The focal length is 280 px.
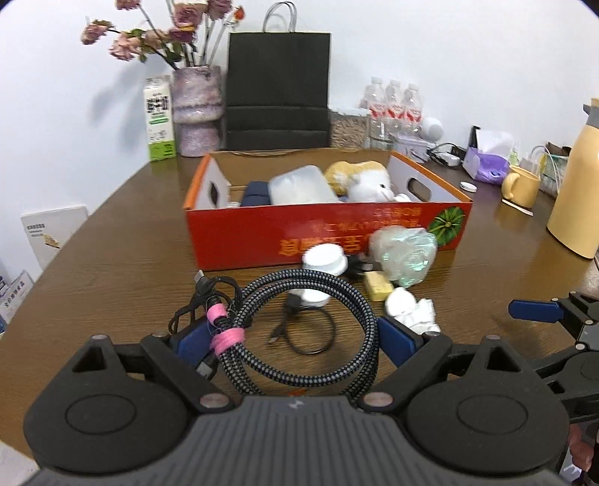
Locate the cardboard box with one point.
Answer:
(326, 232)

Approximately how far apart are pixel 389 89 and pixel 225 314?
83.1 centimetres

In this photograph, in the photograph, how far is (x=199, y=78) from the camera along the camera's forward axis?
0.56 m

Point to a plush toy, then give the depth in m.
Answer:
(369,180), 0.368 m

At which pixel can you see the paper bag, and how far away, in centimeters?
(279, 90), 61.5 centimeters

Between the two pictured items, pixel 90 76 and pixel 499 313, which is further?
pixel 90 76

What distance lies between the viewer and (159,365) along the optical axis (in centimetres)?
7.2

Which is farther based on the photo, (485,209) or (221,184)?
(485,209)

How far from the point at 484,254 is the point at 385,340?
0.30 meters

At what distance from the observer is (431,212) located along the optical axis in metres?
0.29

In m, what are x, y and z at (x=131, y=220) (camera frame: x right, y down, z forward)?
(-0.262, -0.048, 0.387)

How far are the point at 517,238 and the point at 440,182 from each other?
198 millimetres

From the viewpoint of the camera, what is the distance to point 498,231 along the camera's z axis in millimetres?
397

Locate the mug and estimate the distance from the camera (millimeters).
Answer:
[520,186], 502 millimeters

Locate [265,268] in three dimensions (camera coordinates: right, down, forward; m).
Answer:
(-0.034, 0.019, 0.296)

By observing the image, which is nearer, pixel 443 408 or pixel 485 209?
pixel 443 408

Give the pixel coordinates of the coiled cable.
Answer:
[300, 329]

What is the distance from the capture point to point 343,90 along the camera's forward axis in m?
0.72

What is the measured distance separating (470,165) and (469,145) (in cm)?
26.3

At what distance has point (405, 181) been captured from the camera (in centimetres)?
44.6

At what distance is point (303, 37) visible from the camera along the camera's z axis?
539 mm

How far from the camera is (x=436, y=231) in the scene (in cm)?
31.1

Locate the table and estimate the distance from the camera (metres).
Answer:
[112,269], 0.283 metres
